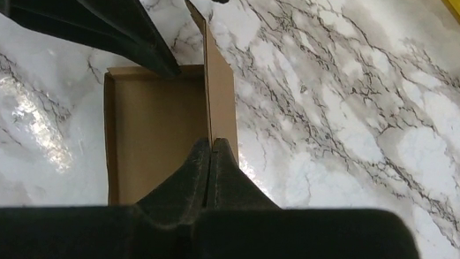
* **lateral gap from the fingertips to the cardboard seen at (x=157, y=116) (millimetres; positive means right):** -43
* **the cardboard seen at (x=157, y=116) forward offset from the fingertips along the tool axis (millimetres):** 69
